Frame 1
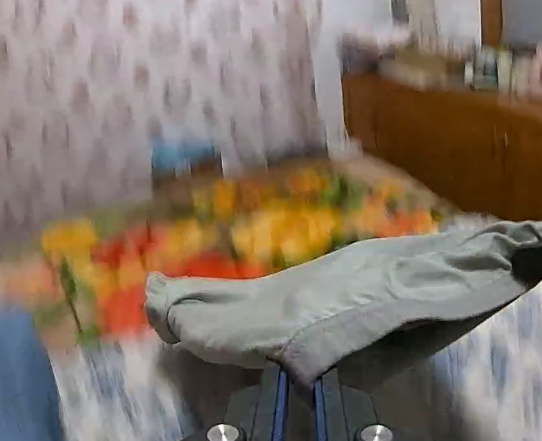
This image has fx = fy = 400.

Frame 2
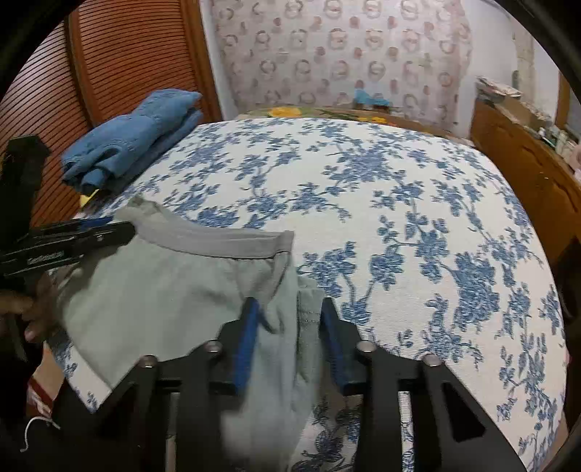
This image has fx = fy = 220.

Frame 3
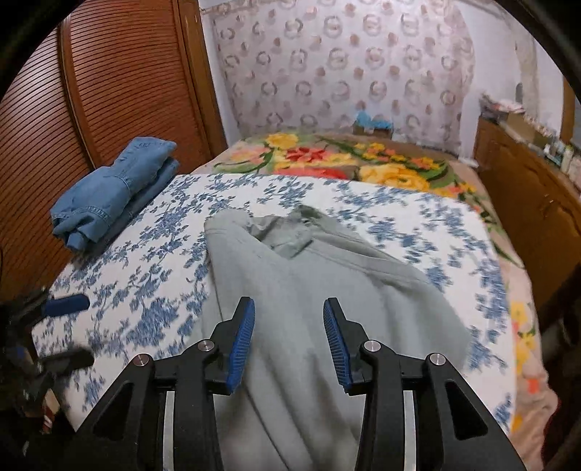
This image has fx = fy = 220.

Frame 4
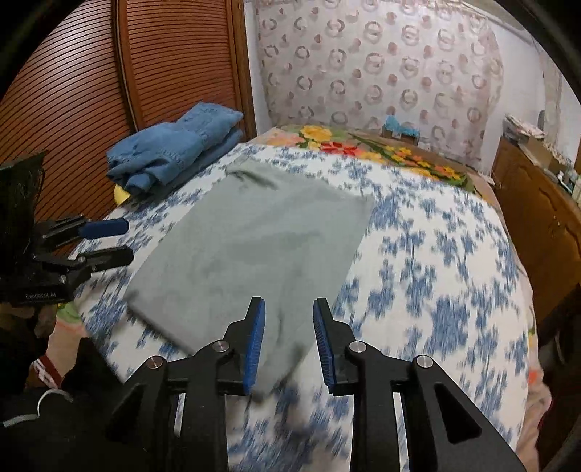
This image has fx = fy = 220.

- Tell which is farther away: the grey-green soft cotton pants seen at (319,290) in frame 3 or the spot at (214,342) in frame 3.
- the grey-green soft cotton pants seen at (319,290) in frame 3
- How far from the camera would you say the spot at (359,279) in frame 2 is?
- 0.14 m
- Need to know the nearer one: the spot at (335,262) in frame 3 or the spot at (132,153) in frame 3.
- the spot at (335,262) in frame 3
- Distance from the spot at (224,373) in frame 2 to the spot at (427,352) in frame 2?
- 0.11 m
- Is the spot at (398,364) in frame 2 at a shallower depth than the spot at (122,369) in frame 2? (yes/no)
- yes
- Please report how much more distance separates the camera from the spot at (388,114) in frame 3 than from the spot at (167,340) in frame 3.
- 1.31 m
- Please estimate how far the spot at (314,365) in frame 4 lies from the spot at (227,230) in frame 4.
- 0.19 m
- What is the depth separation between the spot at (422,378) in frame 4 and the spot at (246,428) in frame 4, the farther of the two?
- 0.07 m
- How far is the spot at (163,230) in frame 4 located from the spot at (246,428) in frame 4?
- 0.27 m
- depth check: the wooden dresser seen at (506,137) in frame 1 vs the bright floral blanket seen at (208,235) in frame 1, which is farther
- the wooden dresser
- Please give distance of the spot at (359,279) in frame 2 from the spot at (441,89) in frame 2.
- 2.05 m
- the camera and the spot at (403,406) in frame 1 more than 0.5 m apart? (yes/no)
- no
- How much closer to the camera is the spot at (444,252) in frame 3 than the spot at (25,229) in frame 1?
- 1.57 m
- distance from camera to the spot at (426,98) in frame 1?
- 1.63 m
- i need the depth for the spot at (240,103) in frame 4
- 1.13 m
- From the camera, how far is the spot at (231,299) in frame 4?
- 0.20 m
